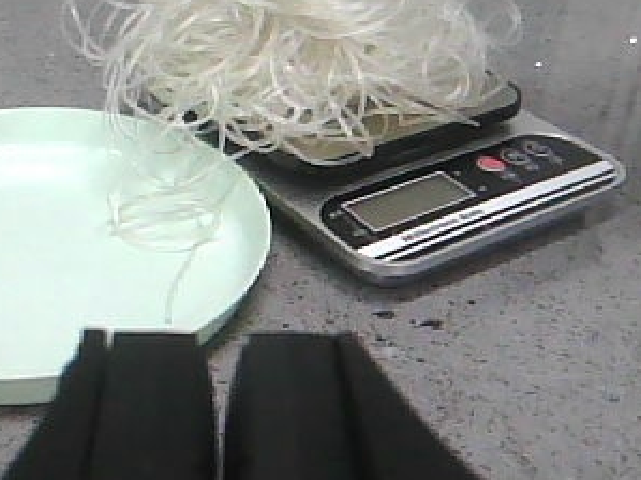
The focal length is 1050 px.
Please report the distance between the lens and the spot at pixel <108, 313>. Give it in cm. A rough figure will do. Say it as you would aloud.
Thirty-eight centimetres
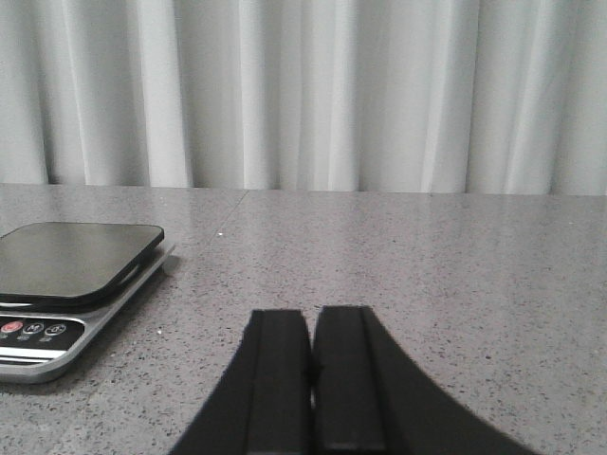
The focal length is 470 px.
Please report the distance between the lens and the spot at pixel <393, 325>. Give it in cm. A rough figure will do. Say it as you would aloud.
Thirty-five centimetres
